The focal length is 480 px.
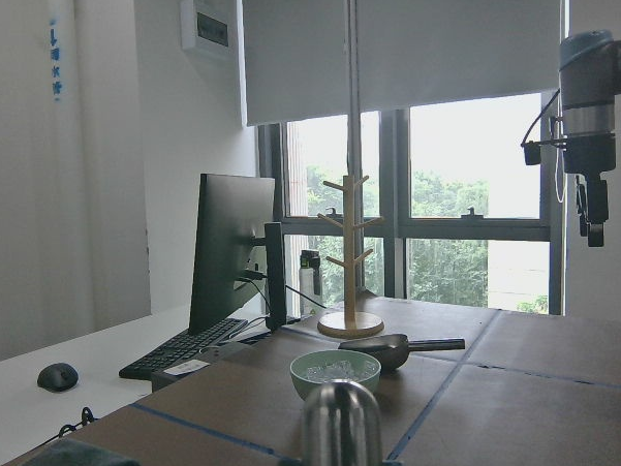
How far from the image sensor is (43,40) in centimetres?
237.1

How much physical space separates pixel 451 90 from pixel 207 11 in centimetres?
139.4

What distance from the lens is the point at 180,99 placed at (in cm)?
251.7

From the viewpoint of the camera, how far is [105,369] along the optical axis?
3.772ft

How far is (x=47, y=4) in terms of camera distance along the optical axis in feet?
7.61

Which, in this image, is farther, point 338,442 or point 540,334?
point 540,334

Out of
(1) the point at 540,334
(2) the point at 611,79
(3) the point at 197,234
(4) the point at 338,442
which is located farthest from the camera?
(1) the point at 540,334

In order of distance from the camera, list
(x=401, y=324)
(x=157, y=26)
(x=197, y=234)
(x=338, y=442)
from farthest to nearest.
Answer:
1. (x=157, y=26)
2. (x=401, y=324)
3. (x=197, y=234)
4. (x=338, y=442)

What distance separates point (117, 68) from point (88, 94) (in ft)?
0.73

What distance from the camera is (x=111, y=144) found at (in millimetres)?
2361

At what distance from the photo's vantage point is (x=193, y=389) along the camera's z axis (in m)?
0.78

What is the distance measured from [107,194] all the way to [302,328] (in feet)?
5.55

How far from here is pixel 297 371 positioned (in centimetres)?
71.8

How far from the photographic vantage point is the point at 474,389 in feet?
2.44

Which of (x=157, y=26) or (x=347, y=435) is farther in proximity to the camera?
(x=157, y=26)

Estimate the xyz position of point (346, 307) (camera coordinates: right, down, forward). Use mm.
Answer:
(83, 170, 1101)

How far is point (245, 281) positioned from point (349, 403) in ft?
3.39

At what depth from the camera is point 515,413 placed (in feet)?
2.17

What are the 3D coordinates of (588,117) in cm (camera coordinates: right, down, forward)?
(42.8, -17.8, 73.9)

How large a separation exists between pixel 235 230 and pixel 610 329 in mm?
837

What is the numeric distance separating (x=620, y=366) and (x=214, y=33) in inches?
100.82

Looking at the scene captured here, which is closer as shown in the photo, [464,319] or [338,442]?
[338,442]

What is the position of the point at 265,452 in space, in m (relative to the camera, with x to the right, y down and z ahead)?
(-0.055, 0.266, 0.584)
